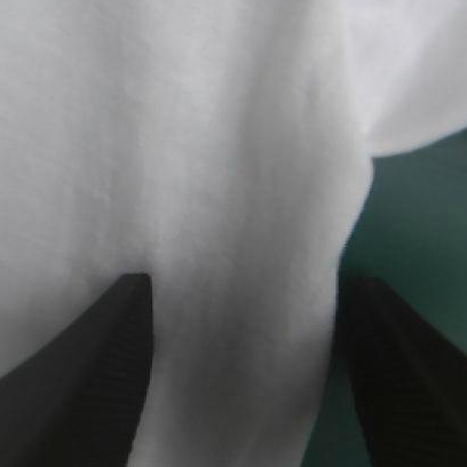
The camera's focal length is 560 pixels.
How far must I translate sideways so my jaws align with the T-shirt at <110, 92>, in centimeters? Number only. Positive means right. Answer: -3.0
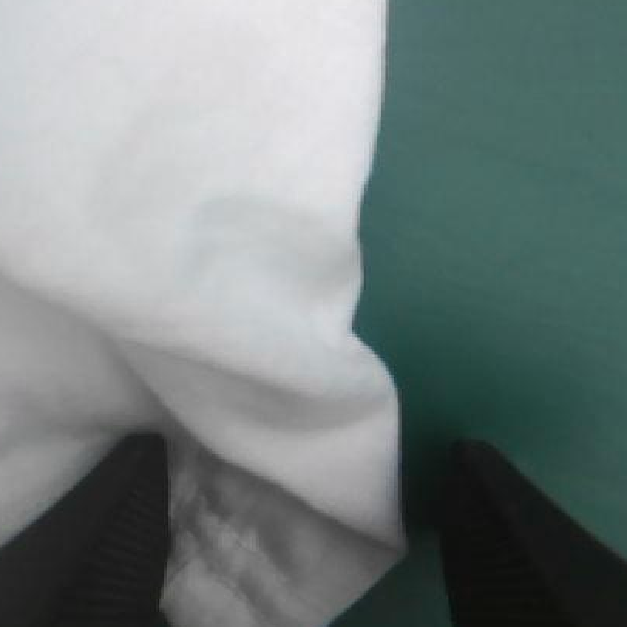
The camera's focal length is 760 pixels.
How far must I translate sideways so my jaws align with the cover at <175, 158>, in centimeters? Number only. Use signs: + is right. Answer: -1.8
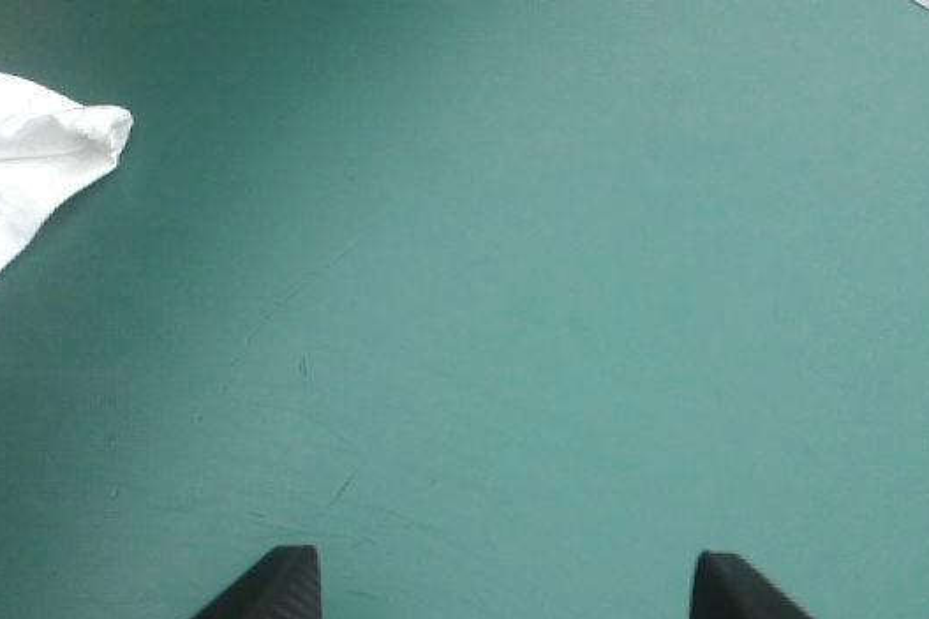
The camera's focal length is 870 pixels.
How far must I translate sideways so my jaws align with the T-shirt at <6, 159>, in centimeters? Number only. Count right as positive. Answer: -20.5
